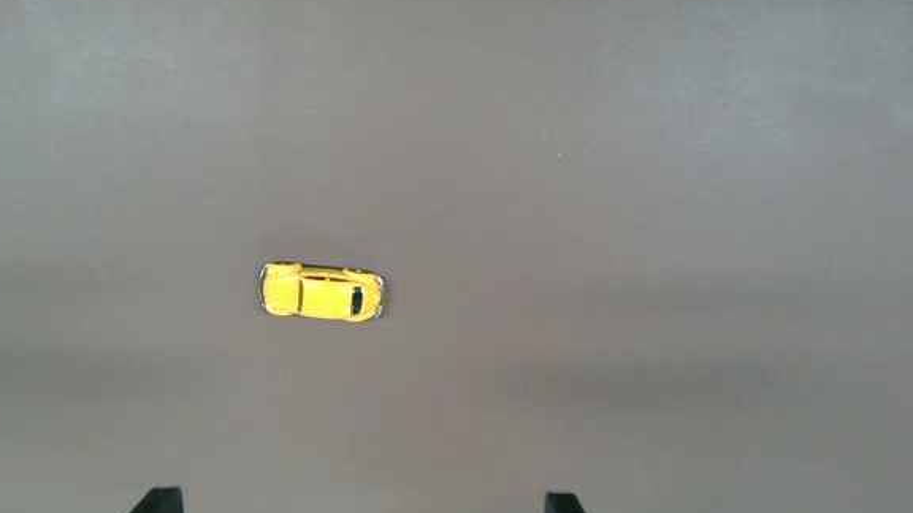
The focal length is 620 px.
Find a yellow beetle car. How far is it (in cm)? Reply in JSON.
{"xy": [319, 292], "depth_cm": 53.2}
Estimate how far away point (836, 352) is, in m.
0.571
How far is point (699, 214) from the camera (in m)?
0.545
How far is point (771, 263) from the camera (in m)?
0.554
